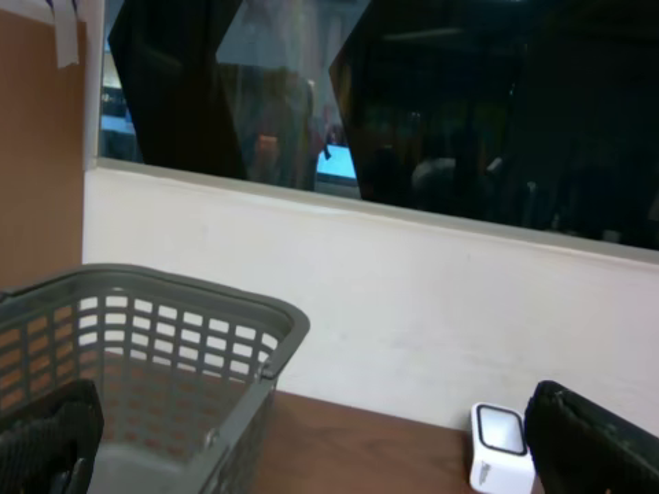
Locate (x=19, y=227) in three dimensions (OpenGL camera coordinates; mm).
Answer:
(-487, 31, -673)

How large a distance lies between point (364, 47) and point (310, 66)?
94 mm

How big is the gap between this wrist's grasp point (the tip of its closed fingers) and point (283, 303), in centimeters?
43.2

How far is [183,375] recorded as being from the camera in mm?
563

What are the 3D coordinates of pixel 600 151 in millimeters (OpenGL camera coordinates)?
(440, 155, -739)

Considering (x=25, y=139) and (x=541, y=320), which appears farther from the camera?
(x=541, y=320)

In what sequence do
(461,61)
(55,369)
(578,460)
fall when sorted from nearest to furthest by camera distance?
(578,460) → (55,369) → (461,61)

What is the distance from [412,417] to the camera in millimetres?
828

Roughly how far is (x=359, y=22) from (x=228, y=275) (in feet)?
1.598

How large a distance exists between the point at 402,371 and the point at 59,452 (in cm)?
77.6

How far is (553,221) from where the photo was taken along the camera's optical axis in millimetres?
771

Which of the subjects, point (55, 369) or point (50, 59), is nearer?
point (55, 369)

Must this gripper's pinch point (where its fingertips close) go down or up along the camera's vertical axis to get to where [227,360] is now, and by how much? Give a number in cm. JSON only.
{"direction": "down", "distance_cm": 10.5}

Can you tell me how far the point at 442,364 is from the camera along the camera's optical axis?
801mm

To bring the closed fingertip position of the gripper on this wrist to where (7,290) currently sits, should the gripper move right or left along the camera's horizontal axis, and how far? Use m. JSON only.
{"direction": "left", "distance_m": 0.317}

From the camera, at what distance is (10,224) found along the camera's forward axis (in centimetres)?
65.2

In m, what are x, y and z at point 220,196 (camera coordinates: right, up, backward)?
(-0.195, 0.089, -0.786)

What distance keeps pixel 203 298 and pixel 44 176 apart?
392 mm

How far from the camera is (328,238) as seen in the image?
2.555 feet

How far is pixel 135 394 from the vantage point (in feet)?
1.904

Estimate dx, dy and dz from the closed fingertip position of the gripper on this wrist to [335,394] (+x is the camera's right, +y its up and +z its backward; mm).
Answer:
(15, -243, -741)

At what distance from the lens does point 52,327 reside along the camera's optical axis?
500 mm

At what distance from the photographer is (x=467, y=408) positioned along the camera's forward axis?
81.2cm

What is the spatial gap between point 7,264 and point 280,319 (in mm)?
473

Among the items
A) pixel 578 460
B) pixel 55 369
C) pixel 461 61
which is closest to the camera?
pixel 578 460

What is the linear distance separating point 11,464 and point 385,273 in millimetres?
728

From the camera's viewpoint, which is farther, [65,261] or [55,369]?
[65,261]
